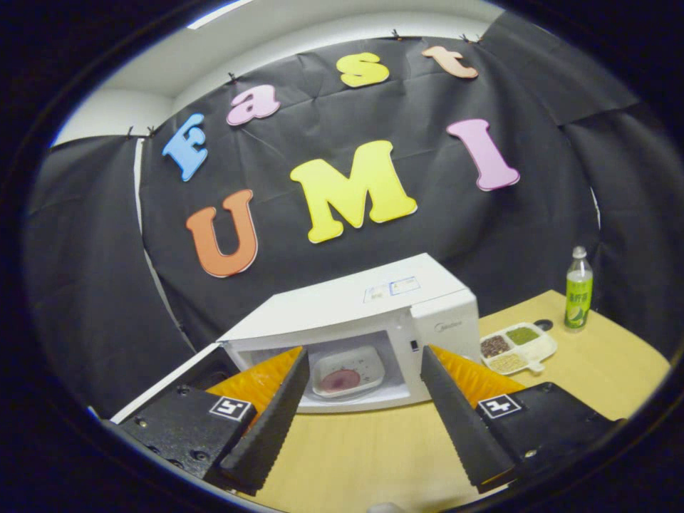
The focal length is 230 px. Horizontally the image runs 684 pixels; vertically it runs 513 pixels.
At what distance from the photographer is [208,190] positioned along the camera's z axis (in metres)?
0.742

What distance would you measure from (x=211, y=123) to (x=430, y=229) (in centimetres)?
101.0

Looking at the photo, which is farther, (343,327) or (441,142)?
(441,142)

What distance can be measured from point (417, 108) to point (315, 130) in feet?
1.207

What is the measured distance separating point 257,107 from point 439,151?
0.705 metres

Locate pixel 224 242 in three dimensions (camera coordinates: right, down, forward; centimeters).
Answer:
(-42.8, -5.9, 75.2)

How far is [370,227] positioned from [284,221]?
27.5cm

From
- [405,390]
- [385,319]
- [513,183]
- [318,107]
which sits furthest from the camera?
[318,107]

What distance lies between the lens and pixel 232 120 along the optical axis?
2.234ft

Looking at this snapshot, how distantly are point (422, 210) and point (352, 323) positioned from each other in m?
0.502

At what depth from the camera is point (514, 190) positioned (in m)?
0.561

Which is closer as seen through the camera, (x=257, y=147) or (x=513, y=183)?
(x=513, y=183)

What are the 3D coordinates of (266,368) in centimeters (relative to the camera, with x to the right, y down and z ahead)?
(-4.6, 7.5, 11.5)

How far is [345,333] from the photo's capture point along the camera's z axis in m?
0.307

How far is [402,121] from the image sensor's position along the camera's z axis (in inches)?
24.70

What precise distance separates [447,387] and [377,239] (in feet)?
2.045

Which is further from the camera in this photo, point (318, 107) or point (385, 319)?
point (318, 107)

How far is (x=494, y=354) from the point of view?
1.183ft

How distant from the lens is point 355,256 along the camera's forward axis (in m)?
0.709

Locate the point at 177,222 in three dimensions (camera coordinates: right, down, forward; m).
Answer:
(-0.708, -0.168, 0.779)

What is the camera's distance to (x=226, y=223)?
0.743m

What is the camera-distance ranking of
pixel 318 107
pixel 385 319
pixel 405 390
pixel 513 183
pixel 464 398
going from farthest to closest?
pixel 318 107 > pixel 513 183 > pixel 405 390 > pixel 385 319 > pixel 464 398

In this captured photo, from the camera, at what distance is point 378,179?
0.677 m
